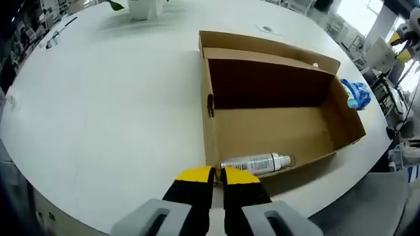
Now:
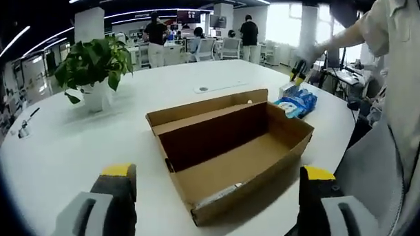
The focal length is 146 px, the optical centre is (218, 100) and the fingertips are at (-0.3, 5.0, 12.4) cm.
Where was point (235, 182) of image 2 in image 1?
[272, 152]
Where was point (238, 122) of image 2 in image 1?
[297, 81]
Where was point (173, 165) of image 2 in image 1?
[214, 104]
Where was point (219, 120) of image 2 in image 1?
[278, 69]
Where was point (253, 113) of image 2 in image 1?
[316, 79]
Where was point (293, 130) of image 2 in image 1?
[347, 124]
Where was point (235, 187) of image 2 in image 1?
[270, 159]
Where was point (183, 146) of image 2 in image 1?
[230, 82]
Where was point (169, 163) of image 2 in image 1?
[211, 101]
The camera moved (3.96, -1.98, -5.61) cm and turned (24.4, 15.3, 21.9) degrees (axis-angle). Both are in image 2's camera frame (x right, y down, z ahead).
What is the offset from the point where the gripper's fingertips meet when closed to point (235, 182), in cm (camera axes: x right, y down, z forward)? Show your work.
In image 1: (272, 152)
Lens distortion: too large to triangulate
Depth by eye ≈ 25.0 cm
Right of the camera ≈ 3.3 cm
Down from the camera ≈ 16.1 cm
Offset = (right, down, depth) − fingertips = (3.3, 16.1, 25.0) − (-0.3, 5.0, 12.4) = (3.6, 11.1, 12.6) cm
If I closed now, would that point be between the fingertips? no
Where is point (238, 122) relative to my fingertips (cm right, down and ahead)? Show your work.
In image 1: (297, 81)
Lens distortion: too large to triangulate
Depth by eye ≈ 34.3 cm
Right of the camera ≈ 4.7 cm
Down from the camera ≈ 5.4 cm
Offset = (right, down, depth) − fingertips = (4.7, 5.4, 34.3) − (-0.3, 5.0, 12.4) = (5.0, 0.4, 21.9) cm
If I closed now, would that point be between the fingertips? no
